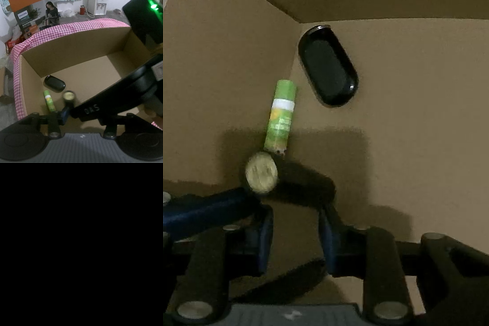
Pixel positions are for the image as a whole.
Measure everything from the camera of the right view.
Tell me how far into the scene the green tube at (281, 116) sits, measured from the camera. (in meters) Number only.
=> 0.261
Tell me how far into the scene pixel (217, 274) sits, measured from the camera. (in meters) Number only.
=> 0.071
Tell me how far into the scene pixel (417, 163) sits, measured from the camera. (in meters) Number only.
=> 0.207
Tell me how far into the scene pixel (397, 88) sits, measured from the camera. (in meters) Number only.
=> 0.221
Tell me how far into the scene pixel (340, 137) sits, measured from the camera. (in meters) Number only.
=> 0.241
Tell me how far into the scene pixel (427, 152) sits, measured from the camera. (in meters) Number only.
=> 0.204
